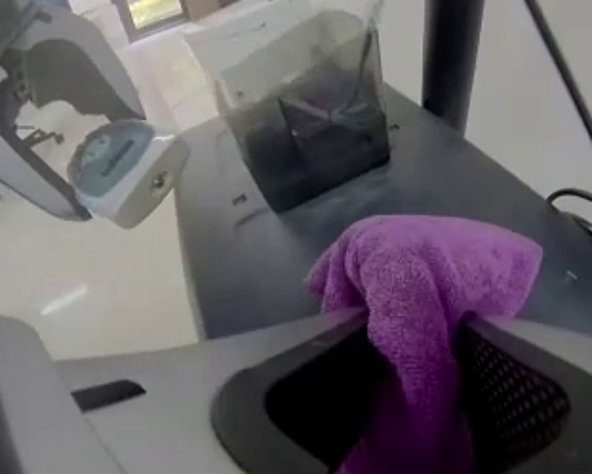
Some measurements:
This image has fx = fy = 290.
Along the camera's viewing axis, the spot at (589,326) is 10.0 cm out.
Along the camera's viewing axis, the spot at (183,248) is 23.1 cm out.
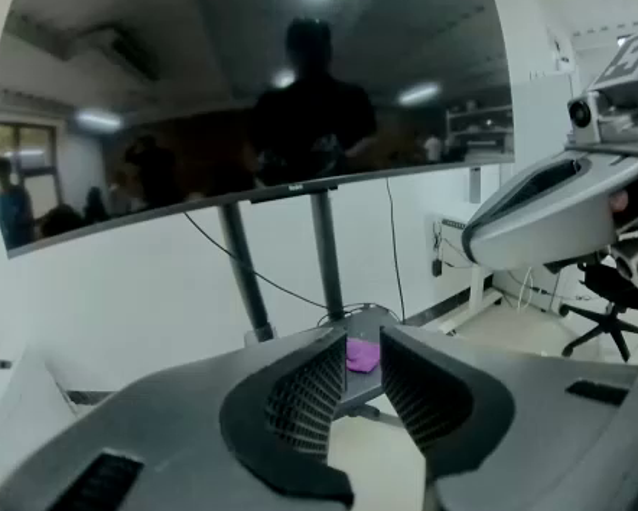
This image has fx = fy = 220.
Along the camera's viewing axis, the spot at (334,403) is 10.8 cm out.
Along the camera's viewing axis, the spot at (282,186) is 32.9 cm out.
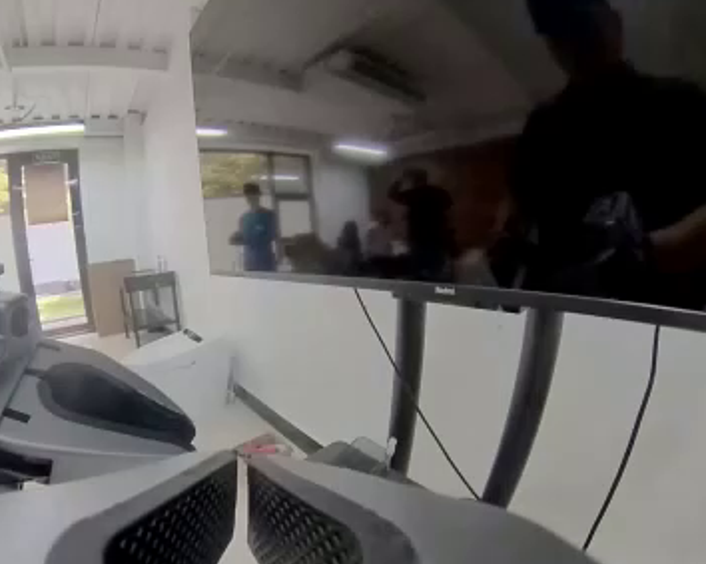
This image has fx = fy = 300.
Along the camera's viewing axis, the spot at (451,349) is 91.4 cm out.
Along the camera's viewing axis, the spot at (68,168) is 246.0 cm out.
